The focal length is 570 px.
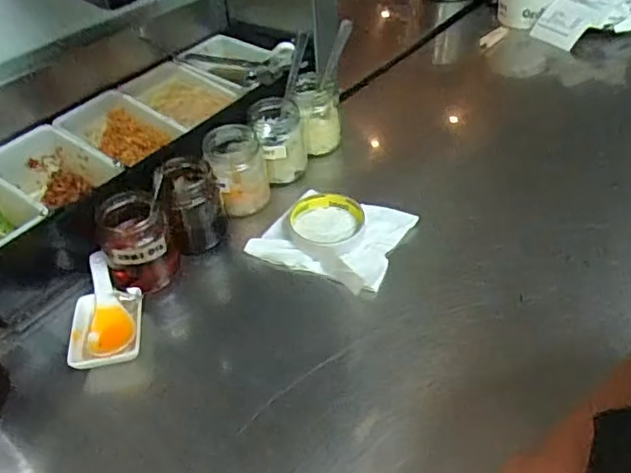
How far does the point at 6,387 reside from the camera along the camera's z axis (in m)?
0.494

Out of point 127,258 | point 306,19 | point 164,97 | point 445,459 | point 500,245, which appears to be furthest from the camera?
point 306,19

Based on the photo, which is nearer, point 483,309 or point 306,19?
point 483,309

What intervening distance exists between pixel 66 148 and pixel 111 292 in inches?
7.65

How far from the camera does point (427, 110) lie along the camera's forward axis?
100.3cm

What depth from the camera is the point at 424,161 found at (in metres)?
1.097

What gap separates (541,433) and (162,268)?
0.372 m

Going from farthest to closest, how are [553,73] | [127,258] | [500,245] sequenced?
[553,73] → [500,245] → [127,258]

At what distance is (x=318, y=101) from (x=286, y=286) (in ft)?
0.762

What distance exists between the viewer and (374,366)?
48.5 cm

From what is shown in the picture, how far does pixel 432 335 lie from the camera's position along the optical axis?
1.655 ft

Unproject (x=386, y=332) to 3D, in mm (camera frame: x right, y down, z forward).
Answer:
(65, 87, 513)

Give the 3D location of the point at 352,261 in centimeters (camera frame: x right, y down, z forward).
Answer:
(3.7, 2.5, 56.8)

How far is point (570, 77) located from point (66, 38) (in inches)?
30.23

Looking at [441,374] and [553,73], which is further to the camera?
[553,73]

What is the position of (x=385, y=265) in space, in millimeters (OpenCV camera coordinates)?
(69, 29, 563)

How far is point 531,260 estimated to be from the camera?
1.828 feet

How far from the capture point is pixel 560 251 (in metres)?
0.563

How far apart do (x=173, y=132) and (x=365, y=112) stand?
14.78 inches

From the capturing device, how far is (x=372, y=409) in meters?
0.454

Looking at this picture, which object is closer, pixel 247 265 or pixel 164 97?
pixel 247 265

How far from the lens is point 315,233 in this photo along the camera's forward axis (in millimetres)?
603

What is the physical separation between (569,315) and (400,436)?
0.634 feet
